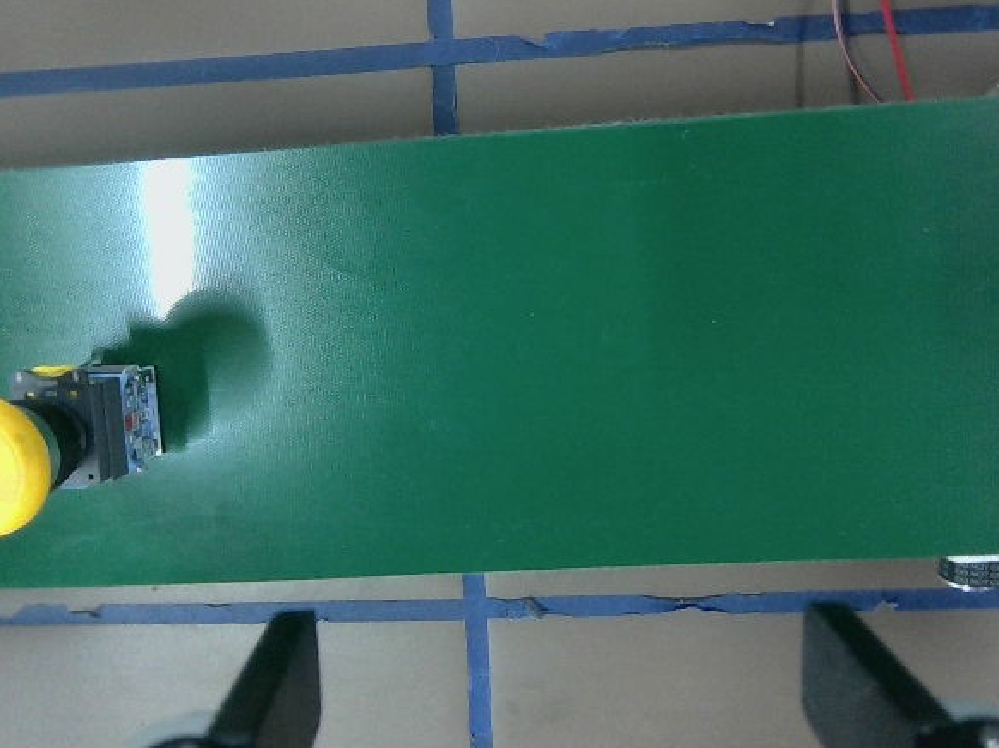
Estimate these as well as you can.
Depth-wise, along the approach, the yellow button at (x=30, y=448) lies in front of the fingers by 2.6 in.
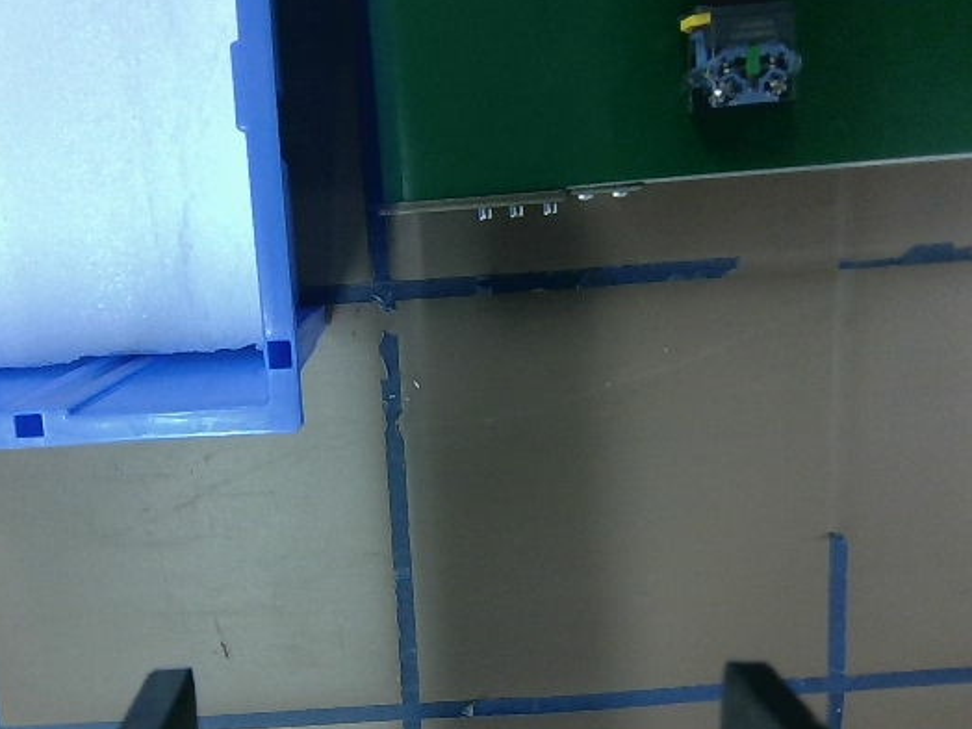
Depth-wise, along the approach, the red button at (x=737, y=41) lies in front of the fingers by 7.9 in.
